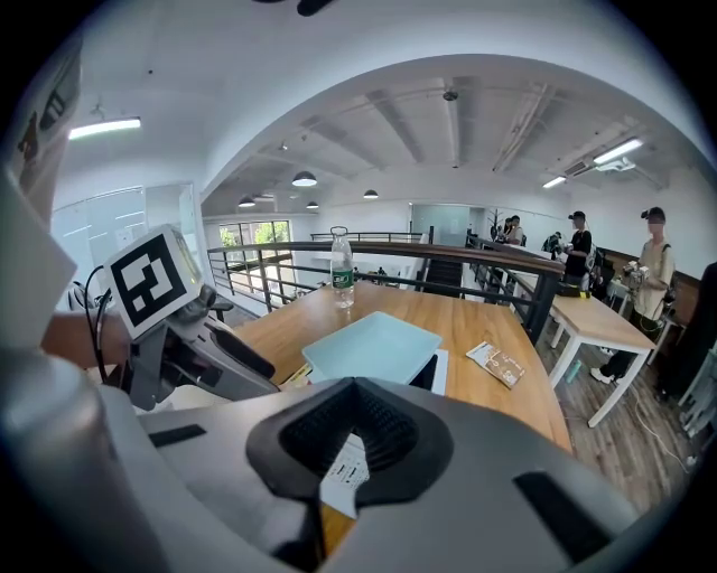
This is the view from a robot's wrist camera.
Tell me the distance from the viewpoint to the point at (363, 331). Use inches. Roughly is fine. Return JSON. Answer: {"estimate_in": 13}
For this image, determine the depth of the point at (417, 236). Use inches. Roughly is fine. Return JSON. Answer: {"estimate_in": 221}
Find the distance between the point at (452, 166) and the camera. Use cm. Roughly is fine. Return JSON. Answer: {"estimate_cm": 421}
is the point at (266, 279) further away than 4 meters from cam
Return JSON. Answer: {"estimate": false}
